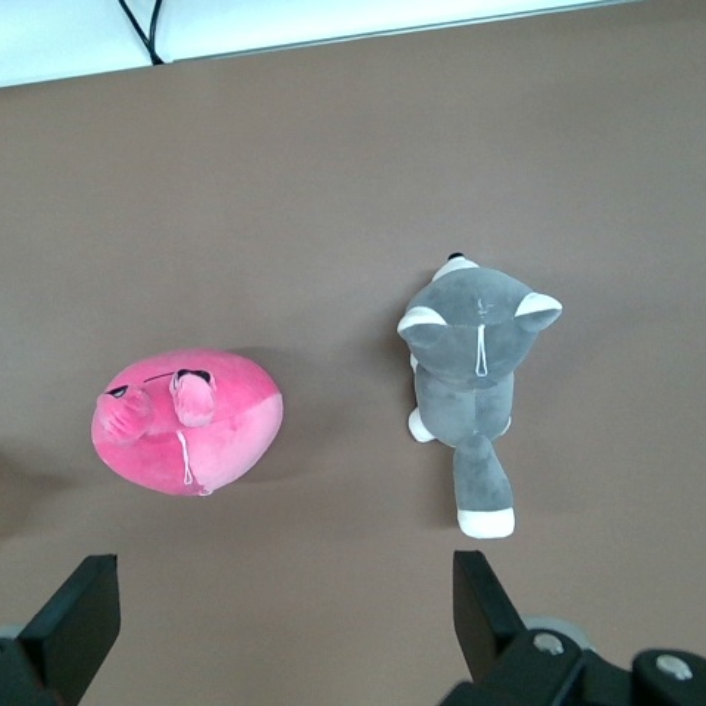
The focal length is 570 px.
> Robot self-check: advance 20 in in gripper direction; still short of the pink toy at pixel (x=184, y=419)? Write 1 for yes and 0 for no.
0
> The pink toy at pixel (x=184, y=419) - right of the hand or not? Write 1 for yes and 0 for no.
0
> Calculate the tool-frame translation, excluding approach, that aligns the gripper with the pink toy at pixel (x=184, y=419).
left: 4.0 in, then down: 1.2 in
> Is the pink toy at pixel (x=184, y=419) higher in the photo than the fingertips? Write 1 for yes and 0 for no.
1
